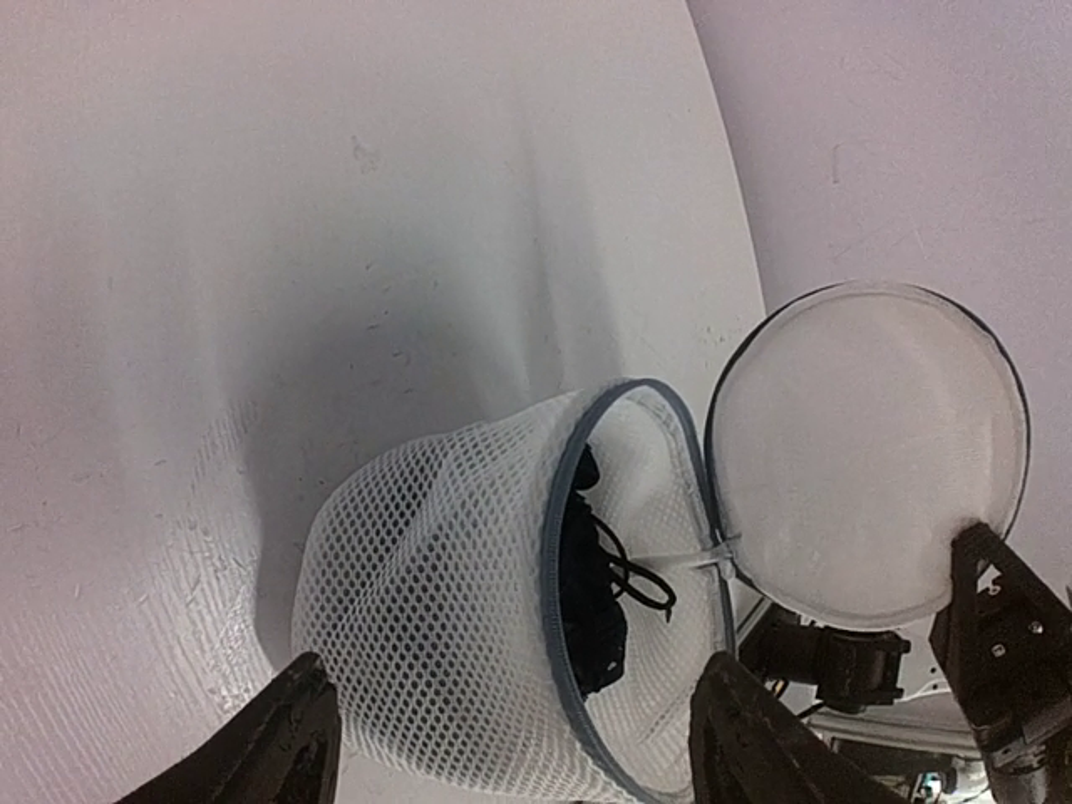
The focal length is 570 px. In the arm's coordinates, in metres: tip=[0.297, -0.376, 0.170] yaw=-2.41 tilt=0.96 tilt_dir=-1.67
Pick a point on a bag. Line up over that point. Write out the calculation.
Bag: pixel (436, 587)
Where the gripper would land: (230, 563)
Error right in the picture ≈ 0.028 m
Error up in the picture ≈ 0.007 m, ignoring height (the point only appears below the landing spot because of the viewpoint)
Picture right, in the arm's axes = (cos(yaw), sin(yaw)) = (cos(-2.41), sin(-2.41)) = (-0.744, -0.668)
Picture up, in the arm's axes = (-sin(yaw), cos(yaw)) = (0.668, -0.744)
Move = error right × picture right + error up × picture up = 0.028 × (-0.744, -0.668) + 0.007 × (0.668, -0.744) = (-0.016, -0.024) m
Target = tip + move = (0.297, -0.376) + (-0.016, -0.024) = (0.281, -0.400) m
Length of the move = √((-0.016)² + (-0.024)²) = 0.029 m
Already lined up (within 0.02 m)? 0.029 ≥ 0.02, so no
